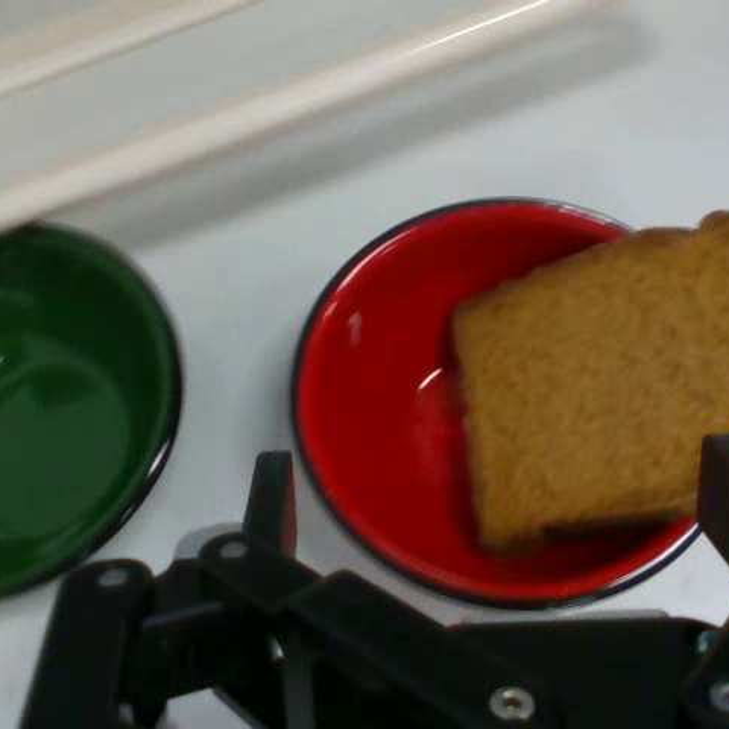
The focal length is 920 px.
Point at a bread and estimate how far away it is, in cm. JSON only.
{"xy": [628, 381], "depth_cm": 32.1}
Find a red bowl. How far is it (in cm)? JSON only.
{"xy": [383, 410], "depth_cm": 37.8}
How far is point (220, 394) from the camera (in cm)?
40.6
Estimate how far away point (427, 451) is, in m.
0.382
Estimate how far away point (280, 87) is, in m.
0.355
